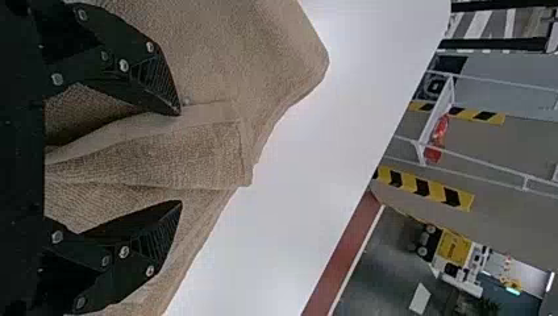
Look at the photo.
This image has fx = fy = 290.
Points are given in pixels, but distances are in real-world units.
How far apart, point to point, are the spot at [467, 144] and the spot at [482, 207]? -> roughly 1.5 feet
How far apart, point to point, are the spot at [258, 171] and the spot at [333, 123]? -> roughly 0.5 feet
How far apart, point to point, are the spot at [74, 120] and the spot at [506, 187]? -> roughly 6.9 feet
